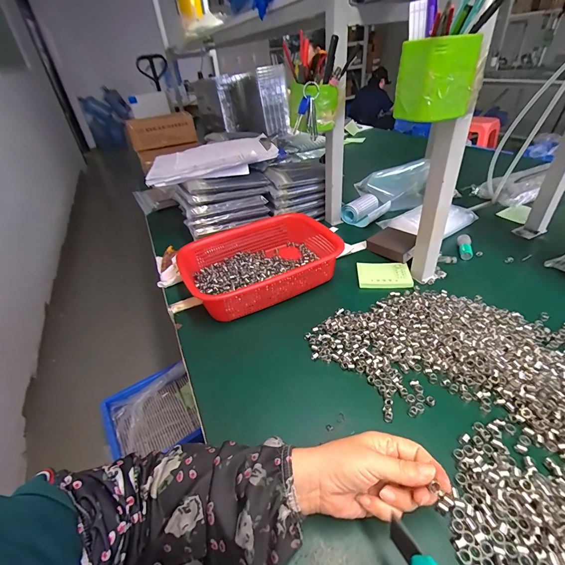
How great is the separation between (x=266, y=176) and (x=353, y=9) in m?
0.360

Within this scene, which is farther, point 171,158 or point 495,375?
point 171,158

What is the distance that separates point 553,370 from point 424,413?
0.584 ft

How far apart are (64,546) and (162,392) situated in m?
0.958

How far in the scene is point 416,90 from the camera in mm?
371

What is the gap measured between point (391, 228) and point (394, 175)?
0.885 ft

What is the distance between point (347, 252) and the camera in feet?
2.186

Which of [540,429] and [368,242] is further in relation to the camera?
[368,242]

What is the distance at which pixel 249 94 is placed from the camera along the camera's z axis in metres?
1.943

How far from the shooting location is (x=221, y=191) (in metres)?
0.706

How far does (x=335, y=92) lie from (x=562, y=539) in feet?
2.287

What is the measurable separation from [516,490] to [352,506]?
0.530ft

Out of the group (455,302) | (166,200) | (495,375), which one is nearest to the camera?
(495,375)

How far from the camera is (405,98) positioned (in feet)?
1.274

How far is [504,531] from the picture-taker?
0.274m

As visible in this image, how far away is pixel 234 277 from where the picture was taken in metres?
0.572

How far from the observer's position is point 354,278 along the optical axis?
0.608 metres

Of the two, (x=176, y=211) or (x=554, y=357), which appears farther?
(x=176, y=211)

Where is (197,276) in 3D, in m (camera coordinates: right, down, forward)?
(-0.171, -0.012, 0.624)

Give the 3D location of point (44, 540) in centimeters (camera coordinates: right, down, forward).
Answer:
(-16.3, 17.6, 21.1)

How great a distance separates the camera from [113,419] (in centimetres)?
105.8

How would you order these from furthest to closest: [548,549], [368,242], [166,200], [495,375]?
[166,200] > [368,242] > [495,375] > [548,549]

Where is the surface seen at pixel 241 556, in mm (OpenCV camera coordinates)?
(-33, 223, 252)
